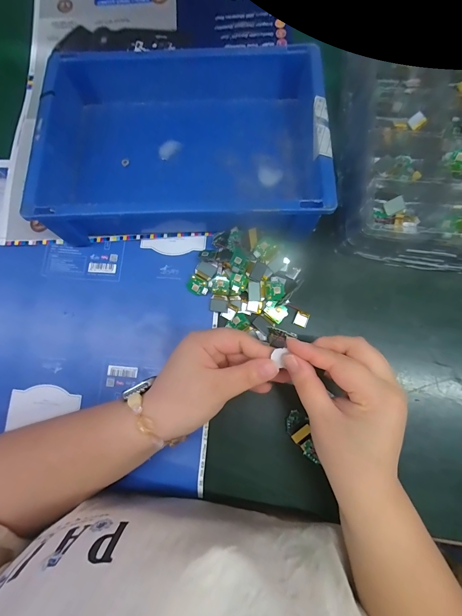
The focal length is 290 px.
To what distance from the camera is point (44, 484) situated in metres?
0.23

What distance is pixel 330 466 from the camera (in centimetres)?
21.6

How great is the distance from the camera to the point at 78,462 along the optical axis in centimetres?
23.3

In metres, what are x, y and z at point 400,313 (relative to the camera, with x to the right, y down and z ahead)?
(0.187, 0.006, 0.318)

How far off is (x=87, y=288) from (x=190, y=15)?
43.4cm

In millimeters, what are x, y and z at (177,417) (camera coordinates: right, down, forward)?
(-42, 87, 229)

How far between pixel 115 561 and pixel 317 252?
321 millimetres

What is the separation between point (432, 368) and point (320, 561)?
218mm

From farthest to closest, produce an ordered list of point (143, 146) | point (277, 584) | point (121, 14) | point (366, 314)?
point (121, 14) → point (143, 146) → point (366, 314) → point (277, 584)

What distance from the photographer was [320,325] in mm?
321

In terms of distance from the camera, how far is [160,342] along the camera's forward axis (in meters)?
0.32

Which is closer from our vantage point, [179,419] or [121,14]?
[179,419]

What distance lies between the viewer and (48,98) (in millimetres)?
314

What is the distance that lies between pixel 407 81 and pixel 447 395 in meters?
0.35

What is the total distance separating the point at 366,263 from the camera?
33.1cm

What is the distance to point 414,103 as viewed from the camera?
12.56 inches

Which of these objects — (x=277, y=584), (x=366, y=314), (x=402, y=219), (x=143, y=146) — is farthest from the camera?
(x=143, y=146)

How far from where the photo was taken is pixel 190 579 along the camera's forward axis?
0.17m

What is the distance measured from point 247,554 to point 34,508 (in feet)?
0.56

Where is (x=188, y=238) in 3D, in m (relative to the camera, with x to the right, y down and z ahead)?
(-0.050, -0.081, 0.338)

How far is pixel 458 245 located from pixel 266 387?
23.7 centimetres

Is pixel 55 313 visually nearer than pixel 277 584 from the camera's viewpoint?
No

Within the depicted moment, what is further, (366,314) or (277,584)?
(366,314)
